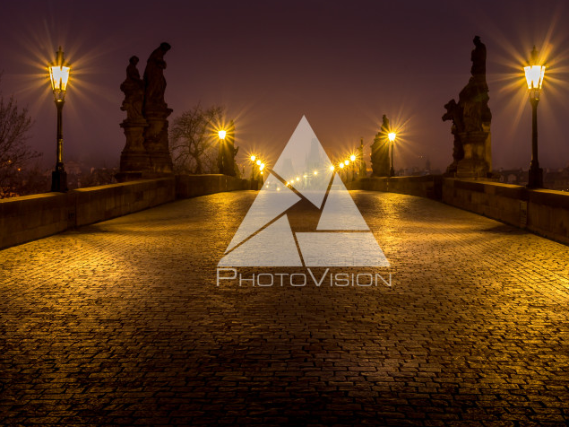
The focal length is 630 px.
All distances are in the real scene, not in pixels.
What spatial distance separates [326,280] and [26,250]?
593cm

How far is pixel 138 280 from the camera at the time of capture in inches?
338

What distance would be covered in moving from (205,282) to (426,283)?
2930 millimetres

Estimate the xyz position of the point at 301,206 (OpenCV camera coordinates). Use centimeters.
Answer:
(65, -25, 2379)

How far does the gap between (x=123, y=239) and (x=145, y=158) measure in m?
12.7

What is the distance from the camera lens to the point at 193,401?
4.19 metres

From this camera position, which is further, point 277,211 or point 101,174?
point 101,174

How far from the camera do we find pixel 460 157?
26102mm

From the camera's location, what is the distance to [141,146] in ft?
84.1

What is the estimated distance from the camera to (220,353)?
5.24 metres

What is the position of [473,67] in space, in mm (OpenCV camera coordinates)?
(7556, -5815, 24836)

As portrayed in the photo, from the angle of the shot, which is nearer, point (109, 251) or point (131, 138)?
point (109, 251)

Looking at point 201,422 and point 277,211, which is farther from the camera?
point 277,211

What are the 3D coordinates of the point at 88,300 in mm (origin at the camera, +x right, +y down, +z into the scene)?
(-2237, 996, 7286)

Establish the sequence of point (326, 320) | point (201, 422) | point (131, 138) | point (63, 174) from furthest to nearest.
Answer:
point (131, 138) > point (63, 174) > point (326, 320) > point (201, 422)

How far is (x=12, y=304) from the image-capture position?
7147 mm

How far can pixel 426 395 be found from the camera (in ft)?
14.1

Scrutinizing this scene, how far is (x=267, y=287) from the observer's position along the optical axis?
809 centimetres

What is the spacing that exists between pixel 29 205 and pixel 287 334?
865 centimetres

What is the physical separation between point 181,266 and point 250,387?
17.9 feet

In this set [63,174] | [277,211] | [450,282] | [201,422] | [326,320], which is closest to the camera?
[201,422]

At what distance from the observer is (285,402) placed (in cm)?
418

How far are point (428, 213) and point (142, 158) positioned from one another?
1184 cm
